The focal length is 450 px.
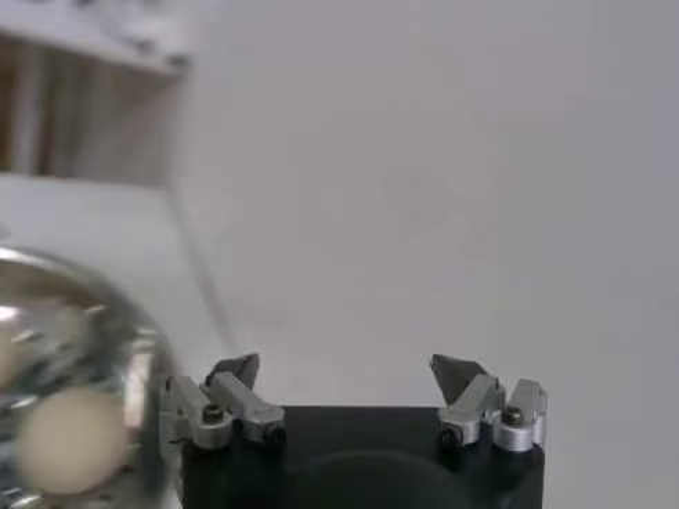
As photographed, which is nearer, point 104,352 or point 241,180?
point 104,352

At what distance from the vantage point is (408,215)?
0.422m

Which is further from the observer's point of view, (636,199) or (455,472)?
(636,199)

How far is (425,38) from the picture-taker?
410 mm

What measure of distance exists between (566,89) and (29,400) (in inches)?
18.21

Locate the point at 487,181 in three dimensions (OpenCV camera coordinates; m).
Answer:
(0.116, -0.057, 0.359)

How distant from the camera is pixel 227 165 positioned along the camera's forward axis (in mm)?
703

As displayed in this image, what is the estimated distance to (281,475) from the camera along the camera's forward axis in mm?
128

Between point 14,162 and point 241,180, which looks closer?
point 241,180

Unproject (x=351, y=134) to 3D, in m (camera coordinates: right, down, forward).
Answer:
(0.013, -0.128, 0.485)

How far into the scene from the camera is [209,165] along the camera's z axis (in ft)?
2.458

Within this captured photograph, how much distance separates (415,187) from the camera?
417 mm

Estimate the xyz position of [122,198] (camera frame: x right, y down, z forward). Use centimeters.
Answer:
(-39.0, -10.0, 79.9)

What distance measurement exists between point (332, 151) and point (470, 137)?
0.180 metres

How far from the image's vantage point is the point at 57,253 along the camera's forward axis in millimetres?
643

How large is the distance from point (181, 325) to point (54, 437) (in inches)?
13.88

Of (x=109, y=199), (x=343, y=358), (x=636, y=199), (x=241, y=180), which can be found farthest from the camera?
(x=109, y=199)

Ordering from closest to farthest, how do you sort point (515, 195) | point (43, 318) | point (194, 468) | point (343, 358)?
1. point (194, 468)
2. point (515, 195)
3. point (43, 318)
4. point (343, 358)

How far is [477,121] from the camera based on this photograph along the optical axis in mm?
368

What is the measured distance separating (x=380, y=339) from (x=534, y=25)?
29.3 centimetres

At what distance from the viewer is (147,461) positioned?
0.327 meters

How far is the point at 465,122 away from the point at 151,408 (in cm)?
33.8

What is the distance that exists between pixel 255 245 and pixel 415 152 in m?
0.301
